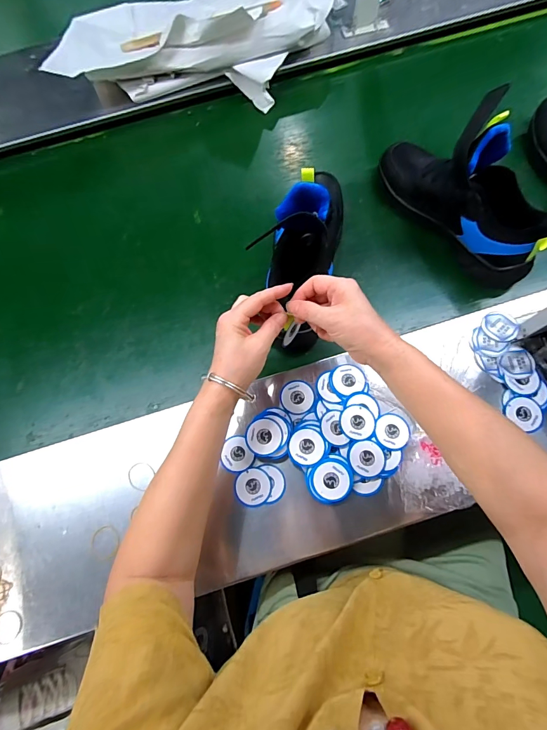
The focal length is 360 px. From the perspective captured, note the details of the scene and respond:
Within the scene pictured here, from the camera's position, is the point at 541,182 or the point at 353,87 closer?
the point at 541,182

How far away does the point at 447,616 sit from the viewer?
0.29 metres

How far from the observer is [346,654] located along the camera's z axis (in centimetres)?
28.2

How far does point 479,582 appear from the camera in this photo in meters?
0.53

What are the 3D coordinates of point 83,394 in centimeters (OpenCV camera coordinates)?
(-28.8, 4.5, 54.2)

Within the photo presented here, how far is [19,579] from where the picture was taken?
0.45m

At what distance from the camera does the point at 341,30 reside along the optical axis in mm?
681

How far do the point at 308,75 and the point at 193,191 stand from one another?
33.8 cm

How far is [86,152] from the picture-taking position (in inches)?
26.71

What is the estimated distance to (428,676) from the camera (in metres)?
0.26

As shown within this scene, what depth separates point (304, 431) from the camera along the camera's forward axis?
46.4cm

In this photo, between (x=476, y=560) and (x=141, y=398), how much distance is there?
0.56 m

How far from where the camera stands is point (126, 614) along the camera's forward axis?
0.30 meters

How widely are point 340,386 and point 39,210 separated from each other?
0.60m

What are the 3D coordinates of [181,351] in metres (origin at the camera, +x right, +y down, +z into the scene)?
(-0.142, -0.020, 0.551)

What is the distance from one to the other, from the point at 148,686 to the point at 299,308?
33.5 centimetres

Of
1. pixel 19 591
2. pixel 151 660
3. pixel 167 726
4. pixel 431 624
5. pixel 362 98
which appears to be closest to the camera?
pixel 167 726

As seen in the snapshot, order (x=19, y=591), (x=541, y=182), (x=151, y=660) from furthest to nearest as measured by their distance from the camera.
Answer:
(x=541, y=182)
(x=19, y=591)
(x=151, y=660)

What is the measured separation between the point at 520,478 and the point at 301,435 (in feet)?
0.78

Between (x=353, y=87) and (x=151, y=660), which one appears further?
(x=353, y=87)

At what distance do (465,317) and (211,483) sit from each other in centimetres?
42.4

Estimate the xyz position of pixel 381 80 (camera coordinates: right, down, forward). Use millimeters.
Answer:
(205, -537, 677)
